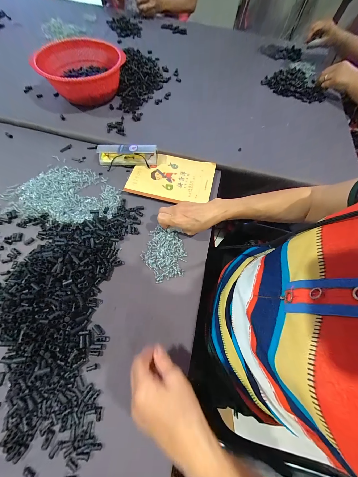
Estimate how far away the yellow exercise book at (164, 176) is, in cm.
43.3
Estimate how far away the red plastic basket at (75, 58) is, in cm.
50.0
